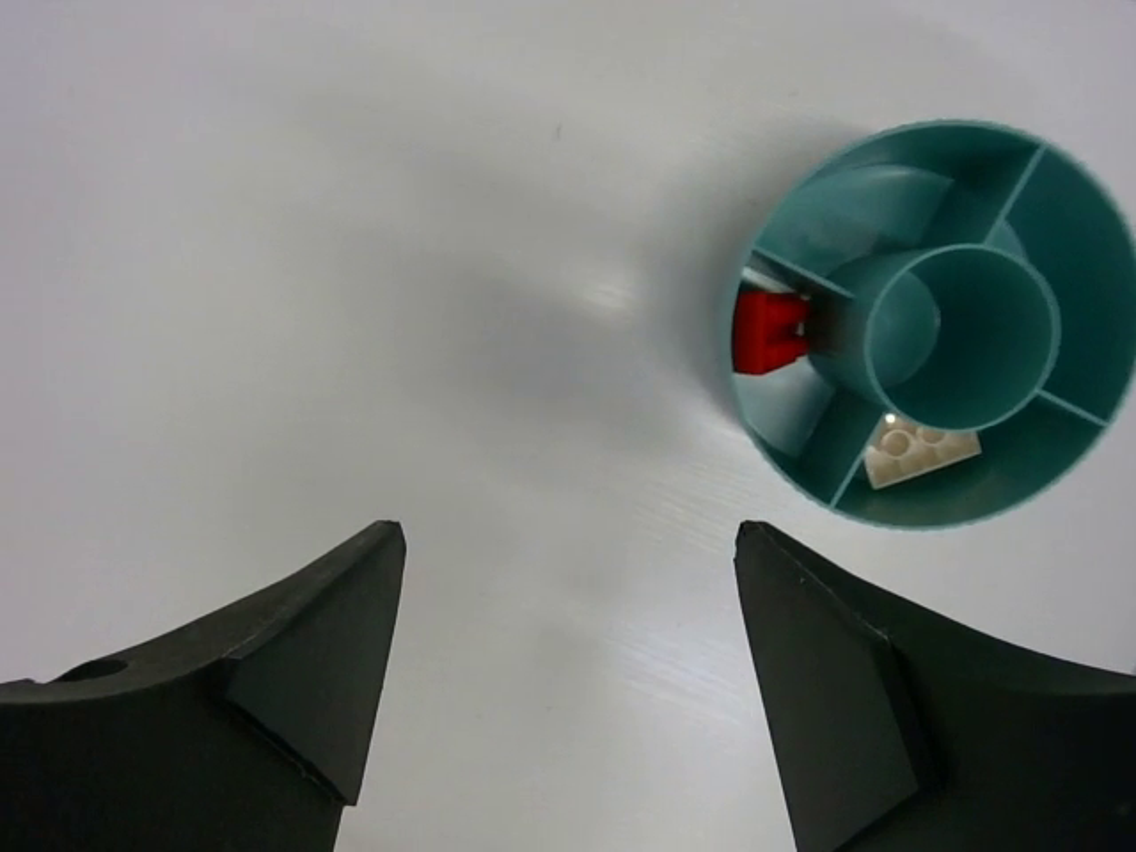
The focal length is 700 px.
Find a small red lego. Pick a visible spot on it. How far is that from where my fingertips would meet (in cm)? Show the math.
Where the fingertips would meet: pixel (567, 536), depth ≈ 14.9 cm
Small red lego: pixel (767, 318), depth ≈ 27.6 cm
Forward = object depth - fingertip depth = 27.6 - 14.9 = 12.7 cm
Right of the fingertips ≈ 7.7 cm
Down from the fingertips ≈ -6.7 cm
Distance = √(forward² + right² + down²) = √(12.7² + 7.7² + (-6.7)²) = 16.3 cm
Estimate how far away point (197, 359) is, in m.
0.378
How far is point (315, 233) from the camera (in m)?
0.359
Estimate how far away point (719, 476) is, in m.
0.366
